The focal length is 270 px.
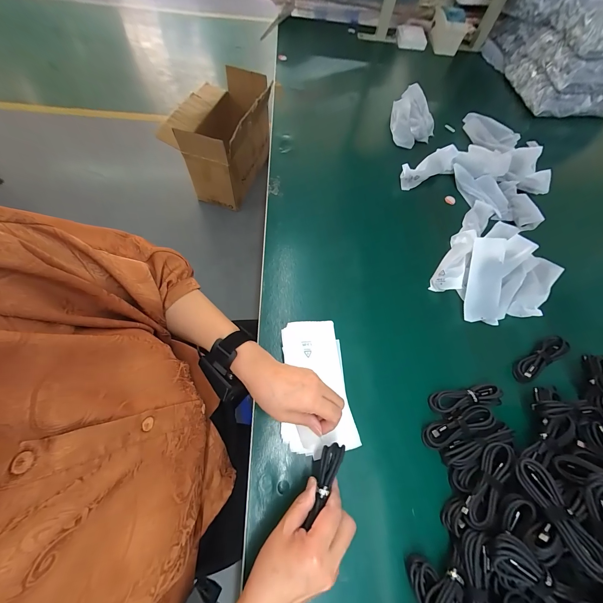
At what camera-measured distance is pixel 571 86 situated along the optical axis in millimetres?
727

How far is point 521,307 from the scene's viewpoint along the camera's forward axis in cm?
48.4

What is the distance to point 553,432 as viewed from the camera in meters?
0.389

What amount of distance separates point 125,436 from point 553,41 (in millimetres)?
1277

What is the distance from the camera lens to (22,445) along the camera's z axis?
16.3 cm

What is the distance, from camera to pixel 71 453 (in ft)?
0.603

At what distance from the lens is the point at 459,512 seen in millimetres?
350

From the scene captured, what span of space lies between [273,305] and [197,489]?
27.3 cm

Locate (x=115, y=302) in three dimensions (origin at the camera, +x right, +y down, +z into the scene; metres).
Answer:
(-0.187, 0.001, 0.275)

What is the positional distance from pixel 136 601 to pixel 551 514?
430mm

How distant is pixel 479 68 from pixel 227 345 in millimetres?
1219

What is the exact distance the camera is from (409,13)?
0.894m

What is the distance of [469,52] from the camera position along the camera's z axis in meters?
0.918

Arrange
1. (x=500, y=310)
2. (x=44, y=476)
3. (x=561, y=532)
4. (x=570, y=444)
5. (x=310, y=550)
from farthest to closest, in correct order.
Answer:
(x=500, y=310) > (x=570, y=444) > (x=561, y=532) > (x=310, y=550) > (x=44, y=476)

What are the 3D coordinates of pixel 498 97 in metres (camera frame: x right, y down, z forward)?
(0.632, -0.656, 0.878)

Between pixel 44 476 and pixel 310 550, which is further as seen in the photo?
pixel 310 550

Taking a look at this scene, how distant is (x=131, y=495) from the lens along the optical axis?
0.220m

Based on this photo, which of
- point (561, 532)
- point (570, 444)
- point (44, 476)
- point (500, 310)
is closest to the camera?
point (44, 476)

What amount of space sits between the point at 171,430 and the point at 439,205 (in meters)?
0.675

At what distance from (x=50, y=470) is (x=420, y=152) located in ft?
2.775

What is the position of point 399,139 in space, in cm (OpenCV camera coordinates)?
(24.4, -40.3, 67.9)

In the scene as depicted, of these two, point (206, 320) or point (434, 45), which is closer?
point (206, 320)

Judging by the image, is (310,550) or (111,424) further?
(310,550)
